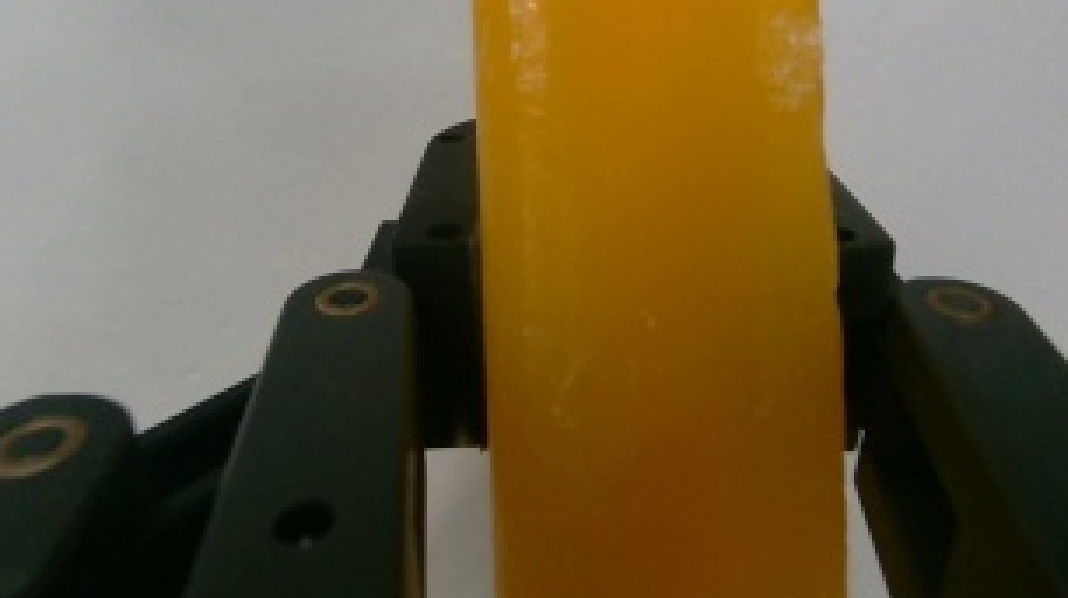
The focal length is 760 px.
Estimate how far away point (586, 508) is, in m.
0.072
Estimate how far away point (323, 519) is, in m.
0.053
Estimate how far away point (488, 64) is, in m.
0.077
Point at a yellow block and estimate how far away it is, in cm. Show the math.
Location: (660, 278)
Edge pixels: (484, 208), (827, 195)
Size in the image = √((827 - 484)² + (208 - 195)²) = 343 px
Real size ≈ 3.4 cm
Depth = focal length · real size / size in the image = 760 · 3.4 / 343 = 7.5 cm
